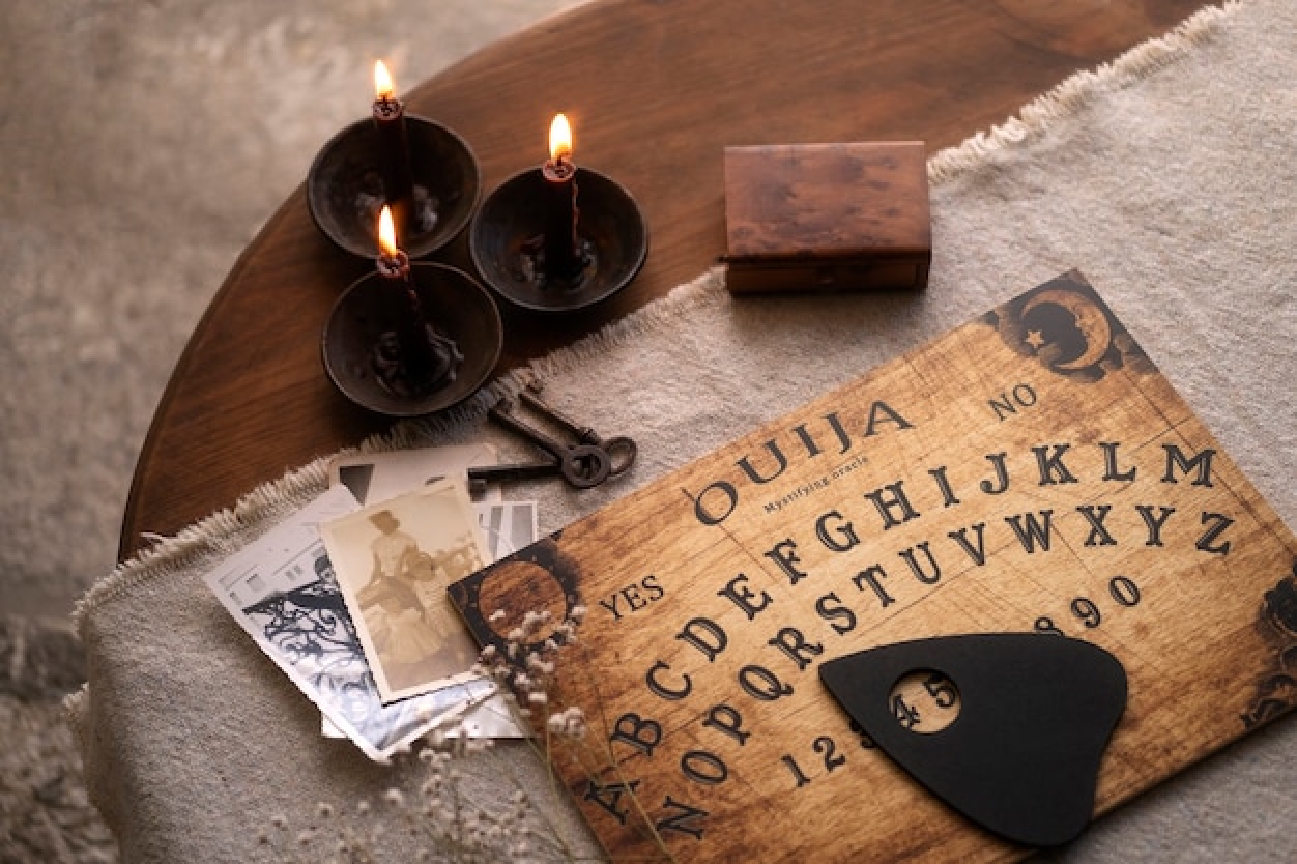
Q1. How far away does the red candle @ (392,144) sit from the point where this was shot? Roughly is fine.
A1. 5 ft

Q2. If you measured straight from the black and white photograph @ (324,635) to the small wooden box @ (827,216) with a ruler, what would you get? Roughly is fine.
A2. 1 ft

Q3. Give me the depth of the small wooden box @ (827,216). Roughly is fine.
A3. 5 ft

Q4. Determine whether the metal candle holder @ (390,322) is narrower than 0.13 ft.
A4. No

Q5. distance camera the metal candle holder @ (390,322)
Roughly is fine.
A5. 5 ft

